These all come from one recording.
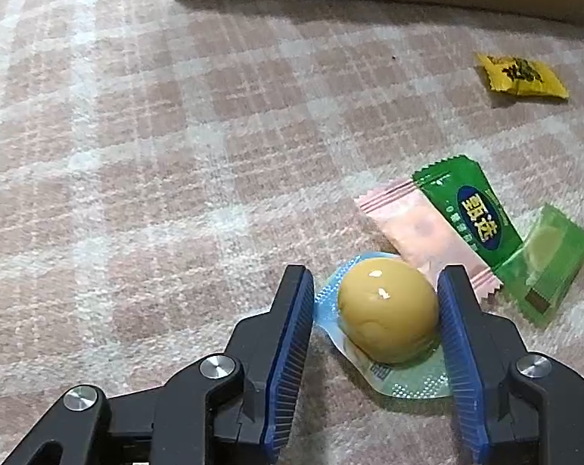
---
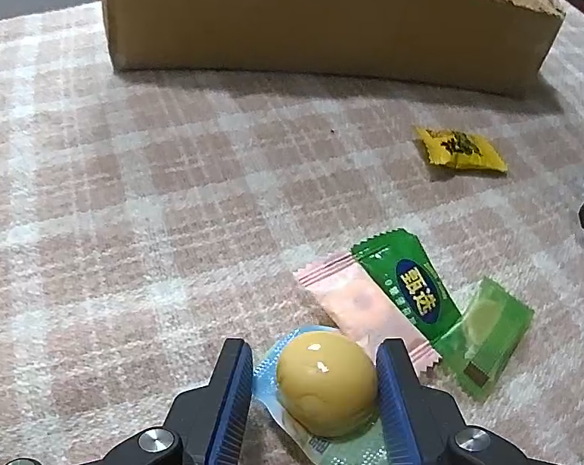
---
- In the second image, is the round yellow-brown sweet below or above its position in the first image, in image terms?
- below
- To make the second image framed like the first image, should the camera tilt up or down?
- down
